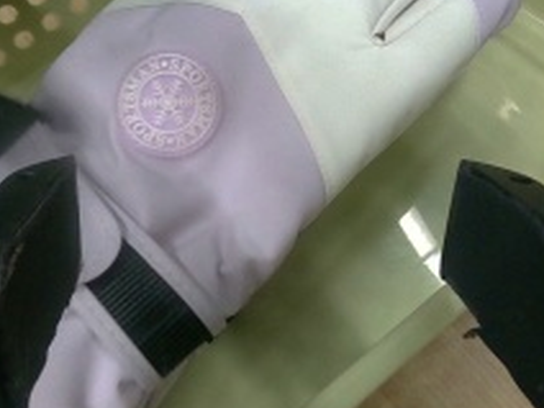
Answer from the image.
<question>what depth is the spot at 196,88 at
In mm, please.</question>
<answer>153 millimeters</answer>
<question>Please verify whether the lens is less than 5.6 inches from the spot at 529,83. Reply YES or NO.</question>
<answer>NO</answer>
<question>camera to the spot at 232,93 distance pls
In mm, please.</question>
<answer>156 millimeters</answer>
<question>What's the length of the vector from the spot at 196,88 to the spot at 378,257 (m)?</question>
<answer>0.093 meters</answer>
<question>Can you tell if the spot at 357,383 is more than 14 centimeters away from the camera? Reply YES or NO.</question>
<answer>NO</answer>
